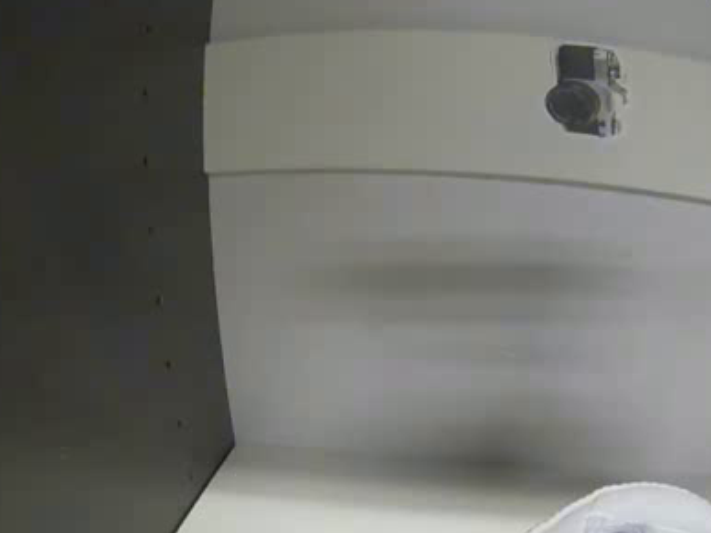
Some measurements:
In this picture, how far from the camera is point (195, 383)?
26.5 cm

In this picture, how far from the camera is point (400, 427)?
28.8 cm

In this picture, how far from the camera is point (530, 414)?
27.2 cm

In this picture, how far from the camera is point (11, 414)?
14.6 cm

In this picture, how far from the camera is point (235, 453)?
29.8 cm

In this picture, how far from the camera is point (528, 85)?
23.9 cm

